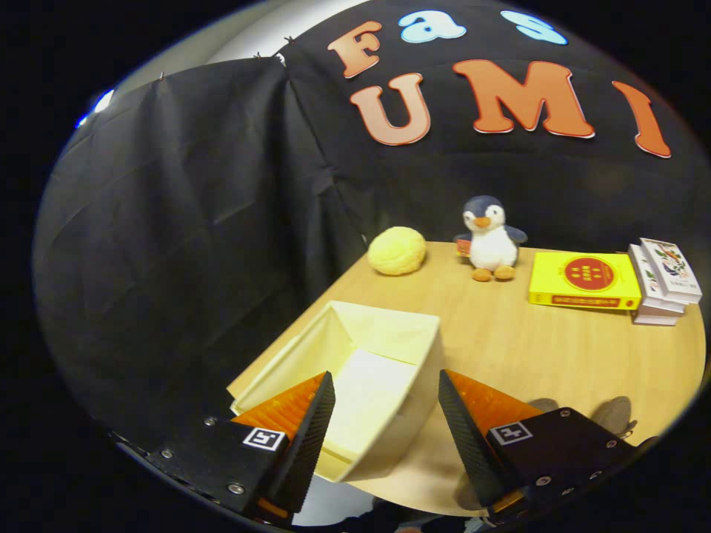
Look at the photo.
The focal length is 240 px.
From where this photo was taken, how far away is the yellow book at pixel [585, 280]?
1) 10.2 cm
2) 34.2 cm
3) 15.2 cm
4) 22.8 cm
2
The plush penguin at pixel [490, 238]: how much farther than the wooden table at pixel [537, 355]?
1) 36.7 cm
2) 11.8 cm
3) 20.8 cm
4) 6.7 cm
3
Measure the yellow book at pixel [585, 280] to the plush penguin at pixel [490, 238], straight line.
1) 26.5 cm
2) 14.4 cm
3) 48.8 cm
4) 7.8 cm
1
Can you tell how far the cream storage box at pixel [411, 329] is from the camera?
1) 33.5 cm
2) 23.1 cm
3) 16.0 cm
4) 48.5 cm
1
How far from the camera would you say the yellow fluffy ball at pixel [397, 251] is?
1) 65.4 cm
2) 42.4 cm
1
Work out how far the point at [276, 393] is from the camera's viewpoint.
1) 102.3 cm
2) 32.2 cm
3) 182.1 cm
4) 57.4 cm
2
